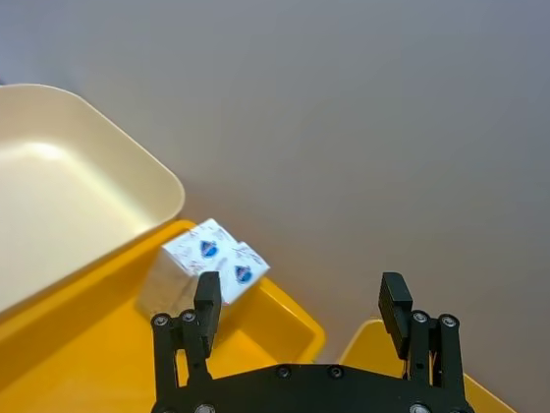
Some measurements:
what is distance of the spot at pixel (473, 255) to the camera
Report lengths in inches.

About 10.8 in.

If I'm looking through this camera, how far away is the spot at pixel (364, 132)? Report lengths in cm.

About 28.5 cm.

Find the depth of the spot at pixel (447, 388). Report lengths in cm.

About 12.1 cm.

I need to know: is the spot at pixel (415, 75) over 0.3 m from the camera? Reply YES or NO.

NO.

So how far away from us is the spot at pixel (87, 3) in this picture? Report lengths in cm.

About 39.4 cm.

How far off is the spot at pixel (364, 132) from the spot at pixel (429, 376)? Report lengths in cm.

About 19.2 cm.

